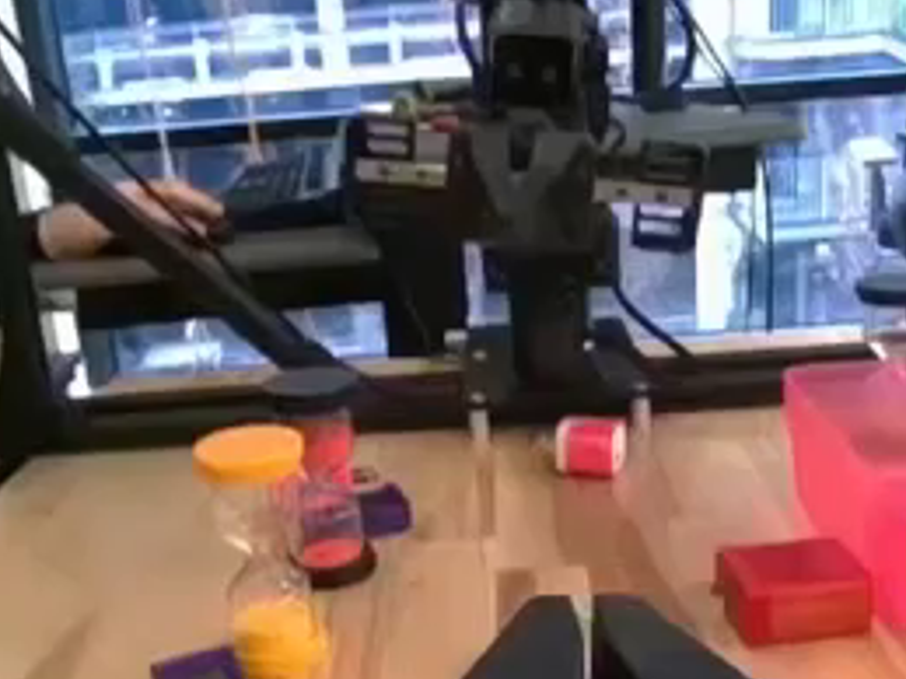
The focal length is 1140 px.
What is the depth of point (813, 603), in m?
0.456
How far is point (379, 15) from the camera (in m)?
2.153
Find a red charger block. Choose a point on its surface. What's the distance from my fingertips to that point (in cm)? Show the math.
Where the fingertips would meet: pixel (602, 633), depth ≈ 10.9 cm
Red charger block: pixel (795, 582), depth ≈ 45.8 cm
Forward = object depth − fingertip depth = 45.8 − 10.9 = 34.9 cm
Right of the fingertips ≈ 11.2 cm
Down from the fingertips ≈ 3.9 cm
Distance = √(forward² + right² + down²) = √(34.9² + 11.2² + 3.9²) = 36.9 cm
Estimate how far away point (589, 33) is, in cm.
53.2
